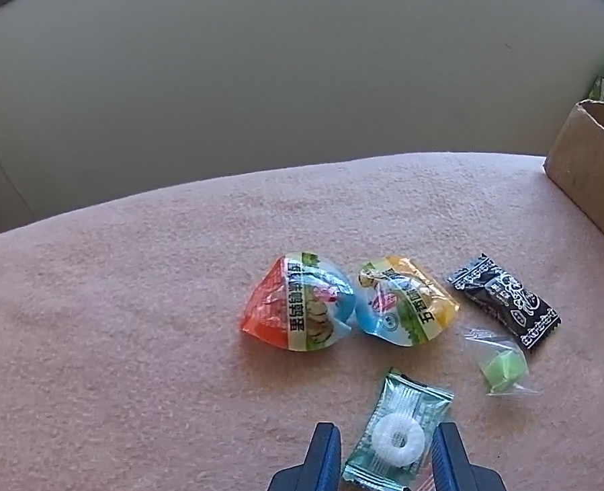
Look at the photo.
1. Is the spot at pixel x=215, y=364 more than 20 cm from where the picture was taken?
no
2. Camera-to-spot at pixel x=193, y=409 range, in cm? No need to be exact.
13
3. The spot at pixel x=140, y=138 is how far from the camera, in cm? No need to be exact.
57
4. In this image, is the spot at pixel x=89, y=241 over 11 cm away from the camera?
yes
5. Estimate the distance between the camera and the spot at pixel x=322, y=111. [cm] No need to be exact.
63
6. What's the depth of the spot at pixel x=269, y=359 in this frame, in cm? No need to be exact.
15
